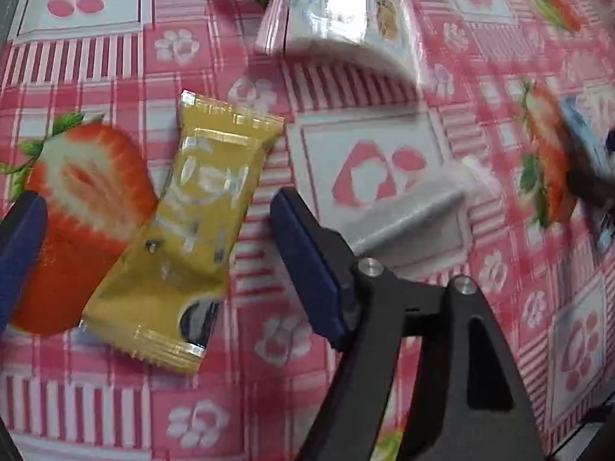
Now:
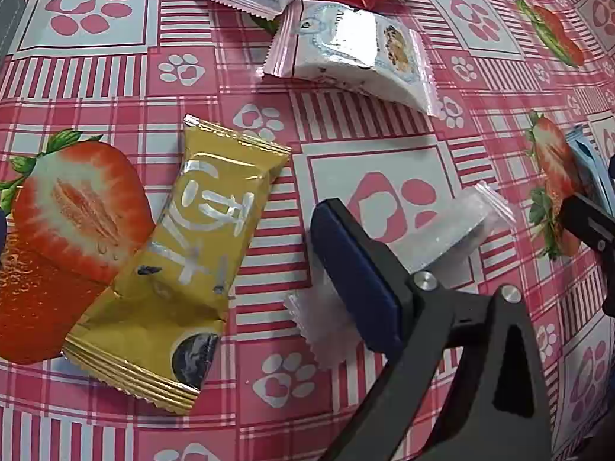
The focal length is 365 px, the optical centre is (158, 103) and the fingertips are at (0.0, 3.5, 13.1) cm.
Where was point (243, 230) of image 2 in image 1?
[239, 201]
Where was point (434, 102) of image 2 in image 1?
[425, 70]
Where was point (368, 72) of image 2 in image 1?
[358, 45]
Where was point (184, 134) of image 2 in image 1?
[181, 110]
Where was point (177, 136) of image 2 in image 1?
[176, 111]
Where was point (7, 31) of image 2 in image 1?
[5, 17]
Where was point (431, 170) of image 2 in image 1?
[421, 137]
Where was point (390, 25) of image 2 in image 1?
out of view
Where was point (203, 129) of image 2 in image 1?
[199, 106]
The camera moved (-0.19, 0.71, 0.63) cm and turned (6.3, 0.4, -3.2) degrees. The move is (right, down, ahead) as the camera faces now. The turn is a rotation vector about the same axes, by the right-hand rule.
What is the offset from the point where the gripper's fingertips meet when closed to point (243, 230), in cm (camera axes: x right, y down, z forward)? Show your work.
Same point in image 1: (239, 201)
Lens distortion: too large to triangulate
Depth by eye ~ 10.0 cm
Right of the camera ~ 2.5 cm
Down from the camera ~ 3.7 cm
From the fingertips = (right, down, depth) - fingertips = (2.5, 3.7, 10.0) - (0.0, 3.5, 13.1) = (2.5, 0.2, -3.1) cm
Would closing now pinch that exact spot? maybe
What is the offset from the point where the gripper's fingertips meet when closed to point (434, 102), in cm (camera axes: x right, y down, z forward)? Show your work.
Same point in image 1: (425, 70)
Lens distortion: too large to triangulate
Depth by eye ~ 12.6 cm
Right of the camera ~ 12.1 cm
Down from the camera ~ -0.1 cm
From the fingertips = (right, down, depth) - fingertips = (12.1, -0.1, 12.6) - (0.0, 3.5, 13.1) = (12.1, -3.6, -0.5) cm
Would closing now pinch that exact spot? no
